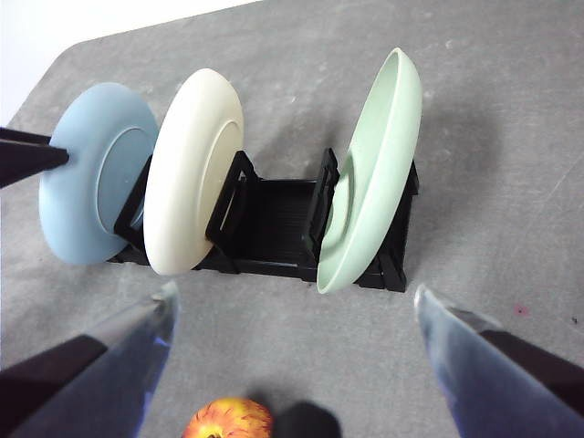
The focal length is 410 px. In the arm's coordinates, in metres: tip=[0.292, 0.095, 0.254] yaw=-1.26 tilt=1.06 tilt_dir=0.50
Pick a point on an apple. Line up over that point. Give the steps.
Apple: pixel (228, 418)
Where the gripper would land: (397, 436)
Error right in the image: about -0.113 m
Error up in the image: about 0.007 m
Image right, in the arm's axes = (cos(yaw), sin(yaw)) = (cos(-1.26), sin(-1.26)) = (0.306, -0.952)
Image up, in the arm's axes = (-sin(yaw), cos(yaw)) = (0.952, 0.306)
Move = error right * image right + error up * image up = -0.113 * (0.306, -0.952) + 0.007 * (0.952, 0.306) = (-0.028, 0.110) m
Target = tip + move = (0.292, 0.095) + (-0.028, 0.110) = (0.264, 0.205) m
Length of the move = sqrt((-0.028)^2 + 0.110^2) = 0.114 m
Lined up already (within 0.02 m)? 0.114 >= 0.02, so no
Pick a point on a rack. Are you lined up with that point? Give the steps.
Rack: pixel (274, 224)
Where the gripper would land: (397, 436)
Error right in the image: about -0.106 m
Error up in the image: about 0.217 m
Image right, in the arm's axes = (cos(yaw), sin(yaw)) = (cos(-1.26), sin(-1.26)) = (0.306, -0.952)
Image up, in the arm's axes = (-sin(yaw), cos(yaw)) = (0.952, 0.306)
Move = error right * image right + error up * image up = -0.106 * (0.306, -0.952) + 0.217 * (0.952, 0.306) = (0.174, 0.167) m
Target = tip + move = (0.292, 0.095) + (0.174, 0.167) = (0.466, 0.262) m
Length of the move = sqrt(0.174^2 + 0.167^2) = 0.241 m
Lined up (within 0.02 m)? 0.241 >= 0.02, so no
